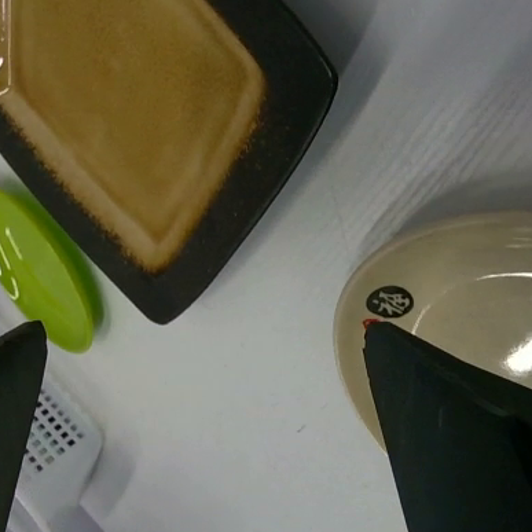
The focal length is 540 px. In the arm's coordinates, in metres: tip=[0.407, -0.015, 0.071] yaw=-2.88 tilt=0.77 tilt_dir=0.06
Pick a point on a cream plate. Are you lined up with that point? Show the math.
Cream plate: pixel (512, 308)
Going straight down, the gripper lands at: (362, 210)
Offset right in the image ≈ 0.057 m
Offset up in the image ≈ -0.012 m
Image right, in the arm's axes = (cos(yaw), sin(yaw)) = (cos(-2.88), sin(-2.88)) = (-0.966, -0.259)
Image up, in the arm's axes = (-sin(yaw), cos(yaw)) = (0.259, -0.966)
Move = offset right × image right + offset up × image up = 0.057 × (-0.966, -0.259) + (-0.012) × (0.259, -0.966) = (-0.058, -0.003) m
Target = tip + move = (0.407, -0.015) + (-0.058, -0.003) = (0.349, -0.018) m
Distance to move = √((-0.058)² + (-0.003)²) = 0.058 m
Lined up (within 0.02 m)? 0.058 ≥ 0.02, so no
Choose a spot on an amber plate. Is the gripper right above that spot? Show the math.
Amber plate: pixel (120, 88)
Going straight down, the gripper lands at: (362, 210)
Offset right in the image ≈ -0.120 m
Offset up in the image ≈ 0.016 m
Image right, in the arm's axes = (cos(yaw), sin(yaw)) = (cos(-2.88), sin(-2.88)) = (-0.966, -0.259)
Image up, in the arm's axes = (-sin(yaw), cos(yaw)) = (0.259, -0.966)
Move = offset right × image right + offset up × image up = -0.120 × (-0.966, -0.259) + 0.016 × (0.259, -0.966) = (0.120, 0.016) m
Target = tip + move = (0.407, -0.015) + (0.120, 0.016) = (0.527, 0.001) m
Distance to move = √(0.120² + 0.016²) = 0.121 m
Lined up (within 0.02 m)? 0.121 ≥ 0.02, so no
